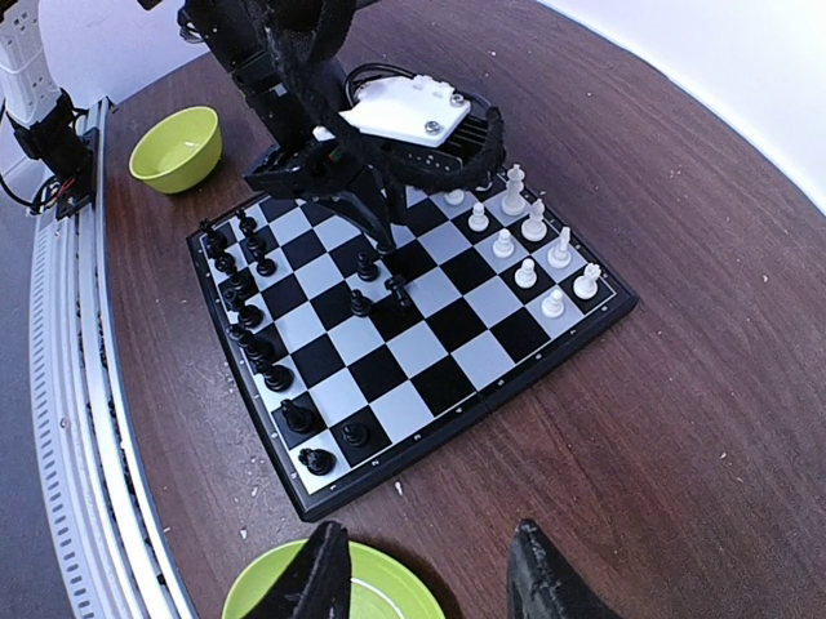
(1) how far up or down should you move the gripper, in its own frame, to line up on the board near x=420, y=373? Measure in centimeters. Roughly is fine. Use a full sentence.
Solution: The TCP, moving up or down in the gripper's own frame to center on the board near x=420, y=373, needs to go 7 centimeters down.
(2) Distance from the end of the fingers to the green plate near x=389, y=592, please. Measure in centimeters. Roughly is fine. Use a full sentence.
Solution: The gap between the jaw tips and the green plate near x=389, y=592 is about 19 centimeters.
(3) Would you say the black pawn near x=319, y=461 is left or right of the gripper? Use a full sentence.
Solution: Measured against the claw, the black pawn near x=319, y=461 lies left.
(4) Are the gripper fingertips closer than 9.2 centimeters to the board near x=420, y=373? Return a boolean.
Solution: false
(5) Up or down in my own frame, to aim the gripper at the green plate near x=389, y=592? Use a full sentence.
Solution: In the gripper's own frame, the vertical direction toward the green plate near x=389, y=592 is down.
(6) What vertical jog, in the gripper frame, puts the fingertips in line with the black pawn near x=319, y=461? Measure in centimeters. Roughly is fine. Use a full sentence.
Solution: For the arm to point straight at the black pawn near x=319, y=461, its up/down shift in the tool frame is 11 centimeters down.
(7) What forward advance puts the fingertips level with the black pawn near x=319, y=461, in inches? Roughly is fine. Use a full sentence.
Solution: Projected onto the approach axis, the distance from the fingertips to the black pawn near x=319, y=461 comes to 5 inches.
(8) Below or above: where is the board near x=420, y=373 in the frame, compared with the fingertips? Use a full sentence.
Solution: The board near x=420, y=373 appears above the fingertips in the frame.
